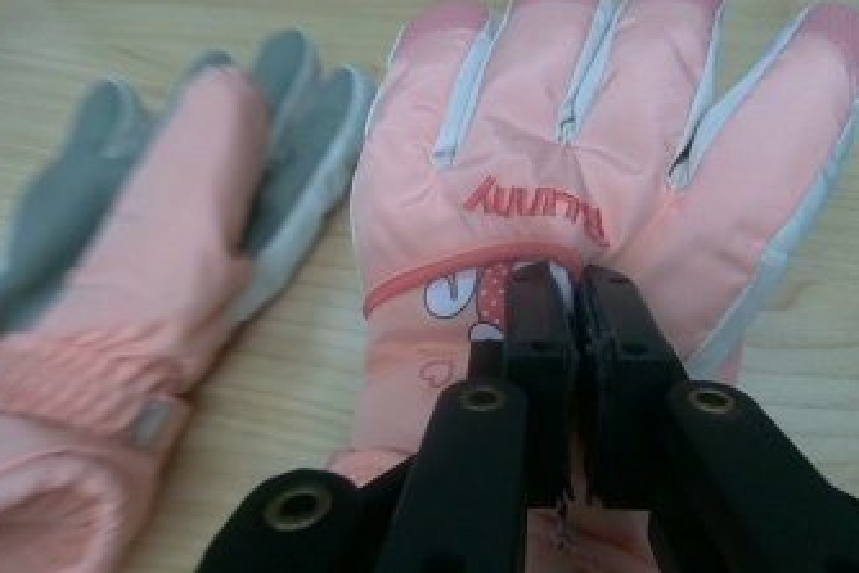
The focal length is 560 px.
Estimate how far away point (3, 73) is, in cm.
27.0
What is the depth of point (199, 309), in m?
0.15
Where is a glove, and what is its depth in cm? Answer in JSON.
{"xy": [173, 206], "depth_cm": 15.6}
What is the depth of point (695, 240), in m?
0.12
